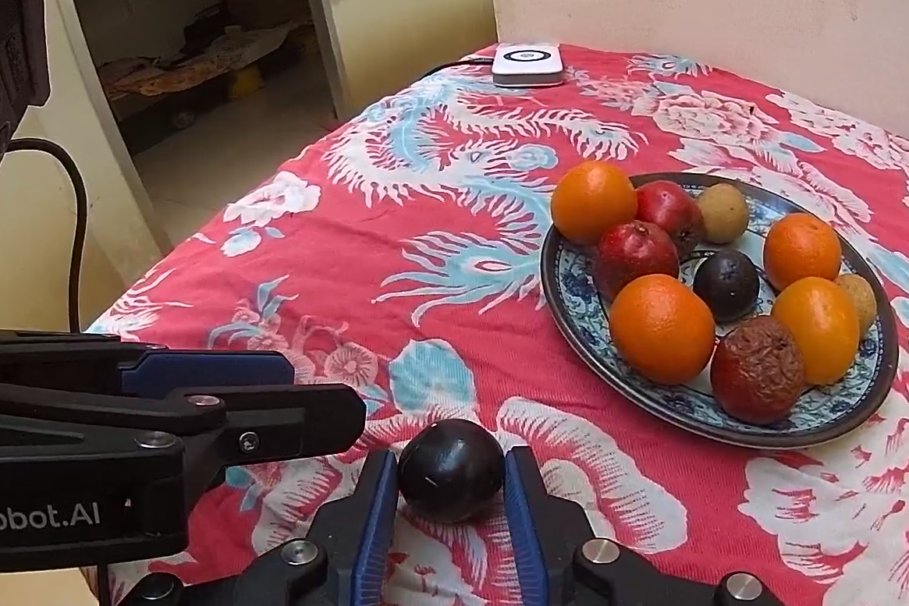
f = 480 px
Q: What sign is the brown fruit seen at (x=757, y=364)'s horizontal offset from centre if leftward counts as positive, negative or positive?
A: negative
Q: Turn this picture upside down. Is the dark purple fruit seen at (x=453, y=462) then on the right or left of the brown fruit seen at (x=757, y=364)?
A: right
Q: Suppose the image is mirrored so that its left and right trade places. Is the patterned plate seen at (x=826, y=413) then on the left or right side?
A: left
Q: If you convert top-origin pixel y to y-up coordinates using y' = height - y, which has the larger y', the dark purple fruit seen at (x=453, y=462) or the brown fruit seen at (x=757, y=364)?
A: the brown fruit
